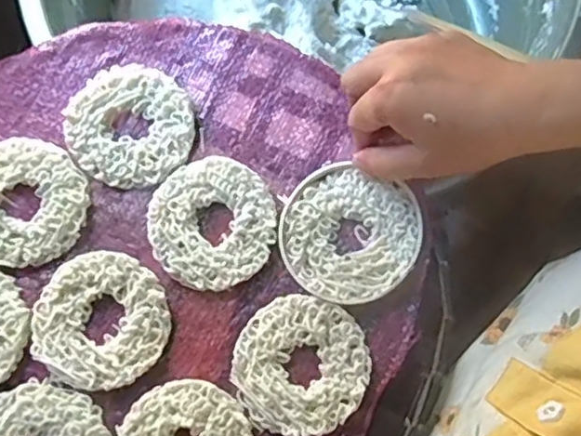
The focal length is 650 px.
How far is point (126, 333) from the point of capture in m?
0.39

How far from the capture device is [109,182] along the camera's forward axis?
16.42 inches

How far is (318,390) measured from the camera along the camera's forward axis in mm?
376

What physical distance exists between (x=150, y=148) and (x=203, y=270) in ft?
0.29

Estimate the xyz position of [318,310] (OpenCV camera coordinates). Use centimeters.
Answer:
(1.7, 5.6, 38.6)

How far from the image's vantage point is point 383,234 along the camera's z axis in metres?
0.40

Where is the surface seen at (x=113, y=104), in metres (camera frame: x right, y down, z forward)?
(-0.114, -0.073, 0.423)

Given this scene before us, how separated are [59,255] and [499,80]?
0.28 meters

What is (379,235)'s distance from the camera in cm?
39.7

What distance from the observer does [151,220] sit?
40.6cm

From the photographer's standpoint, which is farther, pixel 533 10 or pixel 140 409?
pixel 533 10

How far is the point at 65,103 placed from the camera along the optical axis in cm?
43.2

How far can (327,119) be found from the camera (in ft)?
1.38

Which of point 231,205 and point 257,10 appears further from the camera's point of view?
point 257,10

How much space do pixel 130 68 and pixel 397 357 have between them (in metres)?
0.25

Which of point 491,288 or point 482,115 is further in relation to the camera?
point 491,288

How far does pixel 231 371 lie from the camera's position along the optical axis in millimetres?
384

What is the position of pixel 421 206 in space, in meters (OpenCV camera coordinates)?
(0.081, -0.007, 0.395)

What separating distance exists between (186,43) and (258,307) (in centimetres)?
18.2

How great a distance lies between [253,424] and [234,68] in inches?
8.90

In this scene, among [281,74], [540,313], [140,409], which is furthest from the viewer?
[281,74]

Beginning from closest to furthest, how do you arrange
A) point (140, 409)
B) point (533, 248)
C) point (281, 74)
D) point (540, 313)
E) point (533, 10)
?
point (540, 313) < point (140, 409) < point (281, 74) < point (533, 10) < point (533, 248)

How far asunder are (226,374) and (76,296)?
0.337ft
